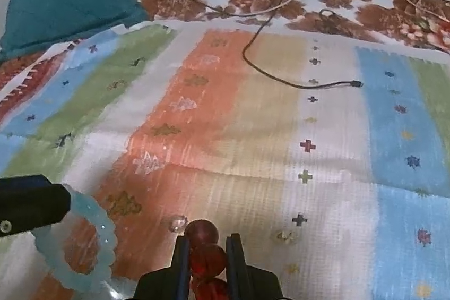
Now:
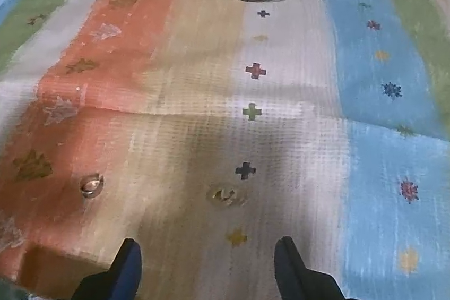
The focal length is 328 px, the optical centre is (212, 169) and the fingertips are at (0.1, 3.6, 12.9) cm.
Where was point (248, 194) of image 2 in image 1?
[301, 237]
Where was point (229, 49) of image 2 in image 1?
[287, 127]
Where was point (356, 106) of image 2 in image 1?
[384, 174]
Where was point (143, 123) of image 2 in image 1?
[220, 181]
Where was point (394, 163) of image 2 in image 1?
[413, 218]
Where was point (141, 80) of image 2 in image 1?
[217, 147]
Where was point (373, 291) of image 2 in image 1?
out of view
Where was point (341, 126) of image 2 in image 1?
[372, 189]
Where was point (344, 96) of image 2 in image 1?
[375, 167]
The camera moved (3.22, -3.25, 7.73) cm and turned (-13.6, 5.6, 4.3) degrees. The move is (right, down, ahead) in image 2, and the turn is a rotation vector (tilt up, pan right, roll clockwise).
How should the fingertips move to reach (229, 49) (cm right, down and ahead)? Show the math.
Match in image 1: (287, 127)
Lens distortion: too large to triangulate
Estimated depth: about 33.2 cm
Right of the camera: about 1.8 cm
Down from the camera: about -12.7 cm
From the fingertips = (right, down, depth) - fingertips = (1.8, -12.7, 33.2) - (0.1, 3.6, 12.9) = (1.7, -16.3, 20.3) cm
Between the fingers? no
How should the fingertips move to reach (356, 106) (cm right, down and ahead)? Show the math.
Match in image 1: (384, 174)
Lens distortion: too large to triangulate
Estimated depth: about 28.4 cm
Right of the camera: about 13.5 cm
Down from the camera: about -5.9 cm
From the fingertips = (right, down, depth) - fingertips = (13.5, -5.9, 28.4) - (0.1, 3.6, 12.9) = (13.4, -9.5, 15.5) cm
Between the fingers? no
